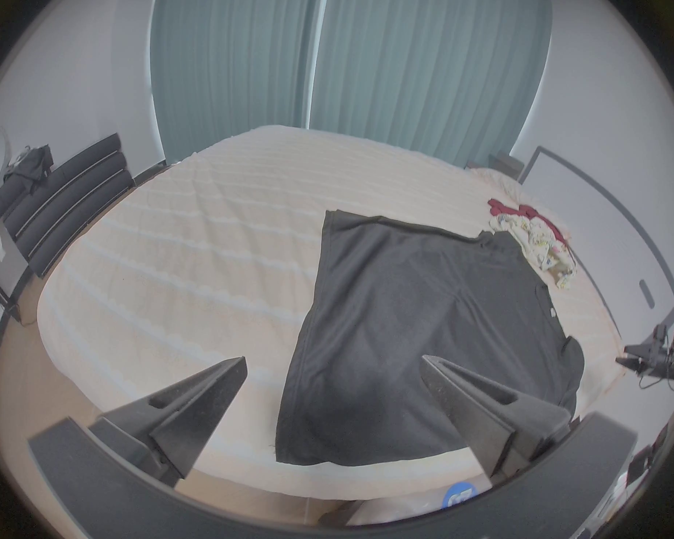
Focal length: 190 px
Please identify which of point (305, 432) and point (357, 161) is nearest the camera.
point (305, 432)
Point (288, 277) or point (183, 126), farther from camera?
point (183, 126)
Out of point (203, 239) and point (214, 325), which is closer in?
point (214, 325)
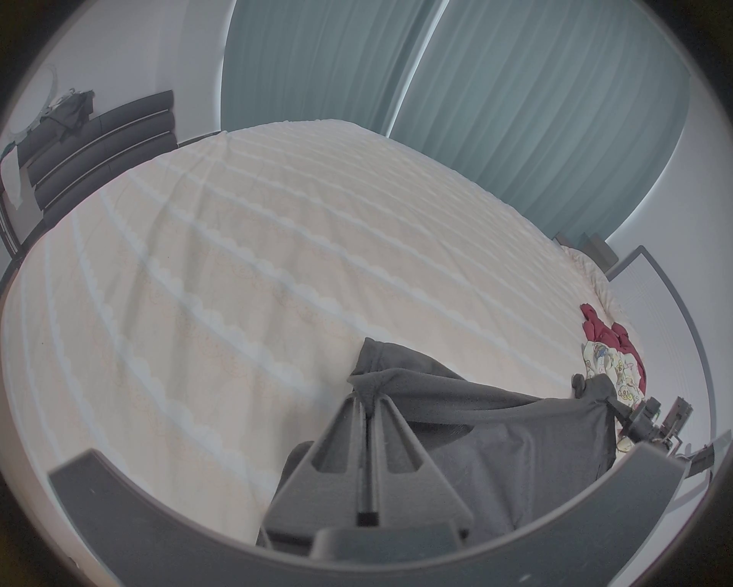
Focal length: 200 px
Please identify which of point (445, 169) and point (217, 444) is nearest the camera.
point (217, 444)
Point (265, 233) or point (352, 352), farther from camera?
point (265, 233)
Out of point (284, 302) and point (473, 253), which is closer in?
point (284, 302)
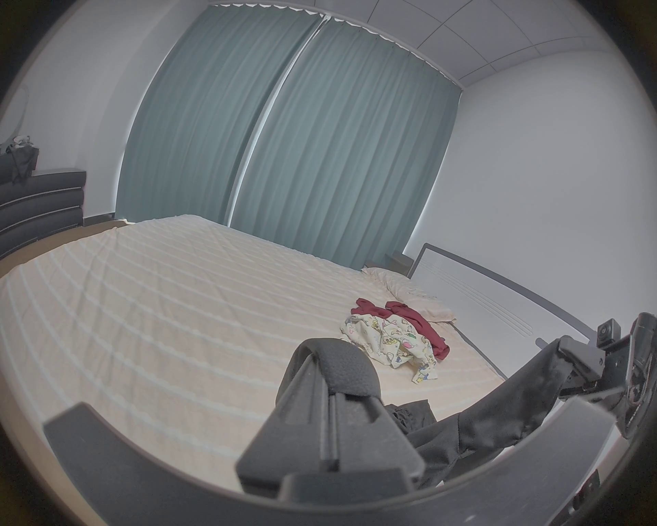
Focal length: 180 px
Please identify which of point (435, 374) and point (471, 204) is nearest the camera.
point (435, 374)
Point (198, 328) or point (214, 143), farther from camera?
point (214, 143)
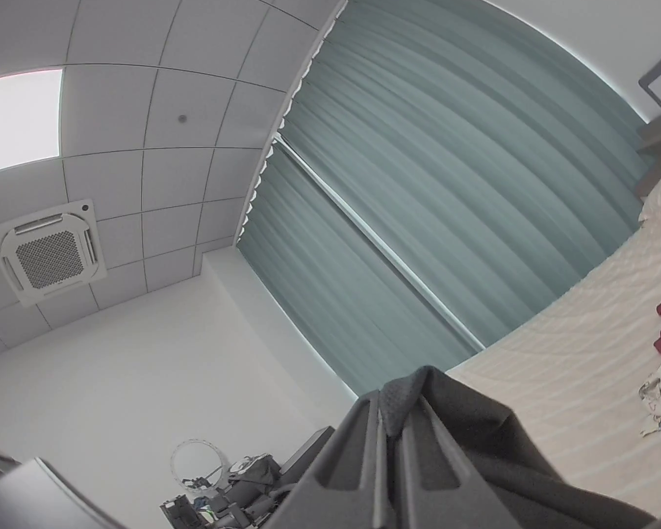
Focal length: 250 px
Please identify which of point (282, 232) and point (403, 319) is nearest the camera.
point (403, 319)
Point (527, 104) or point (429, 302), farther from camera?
point (429, 302)
